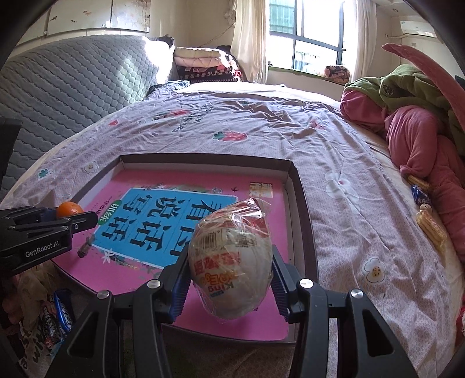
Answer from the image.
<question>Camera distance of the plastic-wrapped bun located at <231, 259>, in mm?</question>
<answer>81 millimeters from the camera.</answer>
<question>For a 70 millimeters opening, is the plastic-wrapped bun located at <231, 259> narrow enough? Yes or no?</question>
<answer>Yes</answer>
